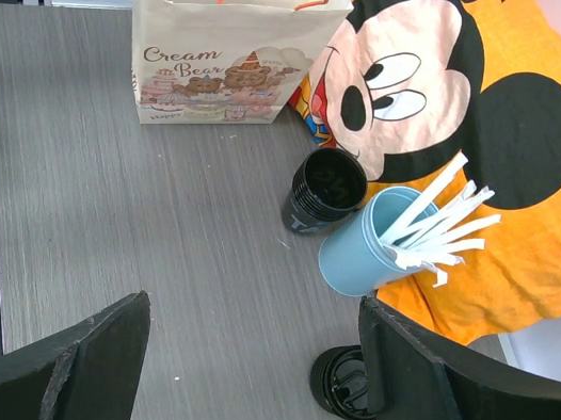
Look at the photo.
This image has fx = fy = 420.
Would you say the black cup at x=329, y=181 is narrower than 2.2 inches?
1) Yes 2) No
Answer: 2)
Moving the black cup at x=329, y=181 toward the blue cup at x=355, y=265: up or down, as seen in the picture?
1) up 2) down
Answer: 2)
